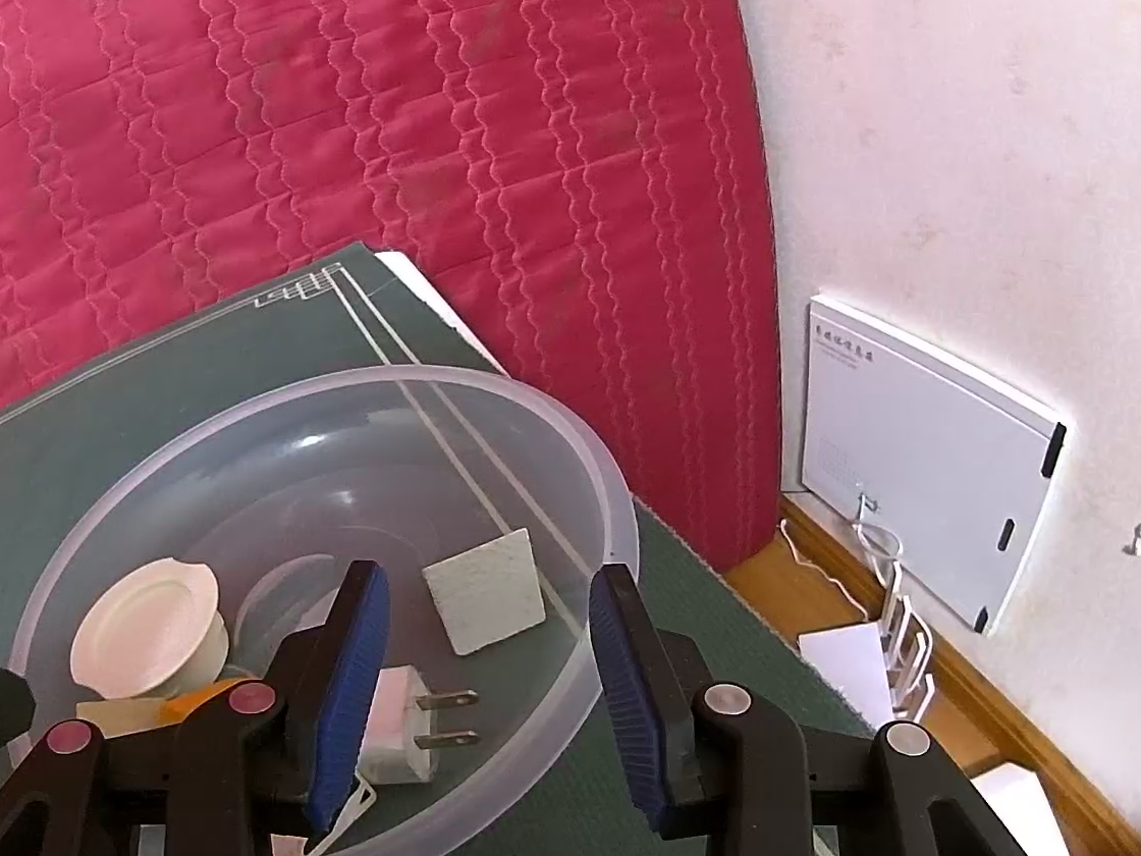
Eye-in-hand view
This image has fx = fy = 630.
Prompt: Test: the white block at column 485, row 591 width greater than 1.5 centimetres?
Response: Yes

Prompt: Find the depth of the white plug at column 400, row 739. Answer in cm. Use a full sentence.
Response: The white plug at column 400, row 739 appears at a camera distance of 13.8 centimetres.

